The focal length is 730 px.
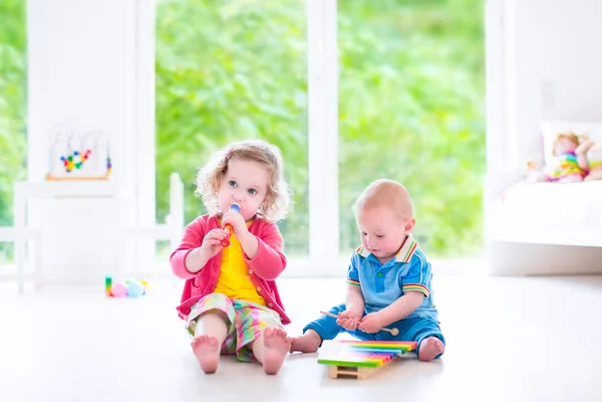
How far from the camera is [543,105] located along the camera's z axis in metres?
3.74

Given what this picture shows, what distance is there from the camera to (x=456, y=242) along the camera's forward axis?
154 inches

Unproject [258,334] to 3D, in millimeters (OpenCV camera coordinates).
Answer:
(-86, 268, 1471)

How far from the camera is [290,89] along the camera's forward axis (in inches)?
154

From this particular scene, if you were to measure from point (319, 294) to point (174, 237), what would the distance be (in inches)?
32.2

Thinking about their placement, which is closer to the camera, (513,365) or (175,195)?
(513,365)

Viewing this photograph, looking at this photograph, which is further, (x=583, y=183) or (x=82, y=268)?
(x=82, y=268)

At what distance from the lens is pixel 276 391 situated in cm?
124

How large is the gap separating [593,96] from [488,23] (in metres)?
0.68

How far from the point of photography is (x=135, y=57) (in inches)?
151

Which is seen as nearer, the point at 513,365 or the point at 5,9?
the point at 513,365

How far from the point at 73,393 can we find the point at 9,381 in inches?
7.3

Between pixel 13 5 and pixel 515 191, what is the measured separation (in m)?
2.70

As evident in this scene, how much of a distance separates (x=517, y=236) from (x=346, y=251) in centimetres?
98

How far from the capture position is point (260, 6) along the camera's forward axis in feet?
12.8

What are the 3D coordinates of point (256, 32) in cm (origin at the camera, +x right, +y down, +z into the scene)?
(-24, -90, 390)

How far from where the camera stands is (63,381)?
1.35 meters

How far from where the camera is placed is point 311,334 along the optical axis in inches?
63.5

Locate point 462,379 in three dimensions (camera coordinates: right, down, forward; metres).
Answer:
(0.29, 0.32, 1.33)

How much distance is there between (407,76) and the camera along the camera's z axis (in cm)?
395

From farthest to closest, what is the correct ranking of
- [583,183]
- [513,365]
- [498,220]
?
[498,220] > [583,183] > [513,365]

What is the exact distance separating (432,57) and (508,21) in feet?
1.40

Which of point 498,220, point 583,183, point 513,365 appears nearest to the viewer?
point 513,365
